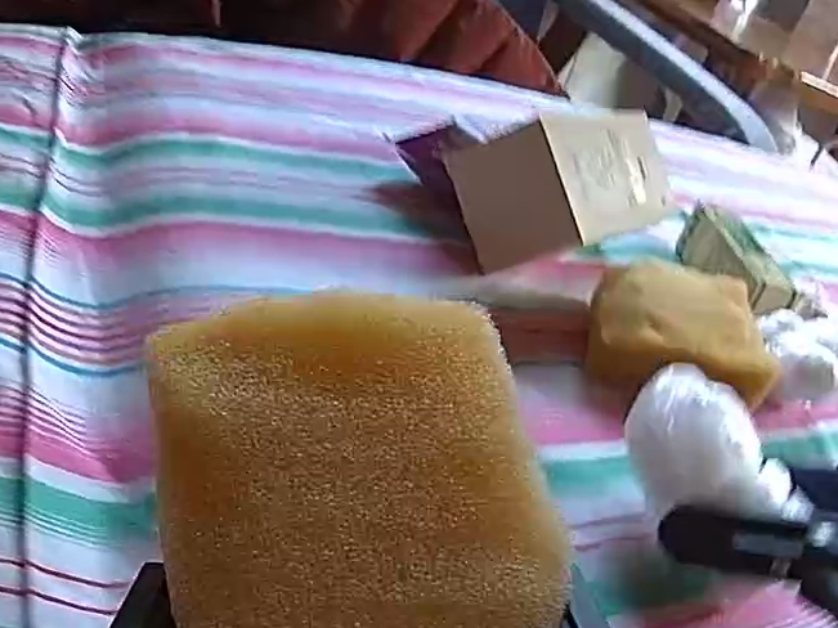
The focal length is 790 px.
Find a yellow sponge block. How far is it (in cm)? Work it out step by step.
Pixel: (363, 541)
Opposite edges: (161, 533), (546, 490)
Apparent size = √((546 − 161)² + (533 − 490)²) = 387 px
Actual size ≈ 5.3 cm
Depth = focal length × actual size / apparent size = 790 × 5.3 / 387 = 10.8 cm
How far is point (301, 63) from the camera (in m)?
0.436
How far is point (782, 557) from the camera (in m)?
0.174
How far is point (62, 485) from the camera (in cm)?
18.8
